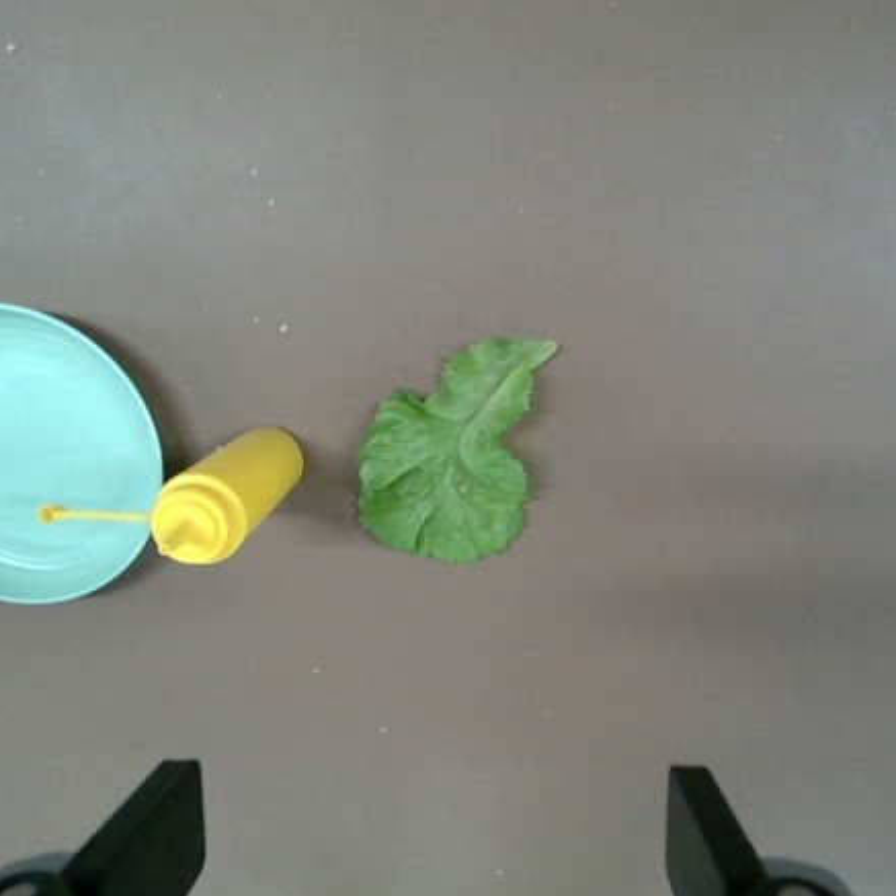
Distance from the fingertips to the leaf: 37.1 cm.
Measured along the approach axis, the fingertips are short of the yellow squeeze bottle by 23.0 cm.
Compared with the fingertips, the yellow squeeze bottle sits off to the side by 12.5 cm left.
